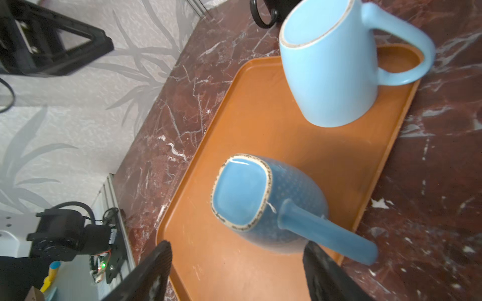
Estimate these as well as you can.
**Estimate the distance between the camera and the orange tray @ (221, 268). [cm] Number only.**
22.4

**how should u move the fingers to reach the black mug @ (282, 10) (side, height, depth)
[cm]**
9.3 to the right, 16.6 up and 33.2 forward

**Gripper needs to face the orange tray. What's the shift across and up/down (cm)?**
1.5 to the left and 14.2 down

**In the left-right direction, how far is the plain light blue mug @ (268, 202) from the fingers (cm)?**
2.2 to the right

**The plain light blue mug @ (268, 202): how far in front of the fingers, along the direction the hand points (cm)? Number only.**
1.9

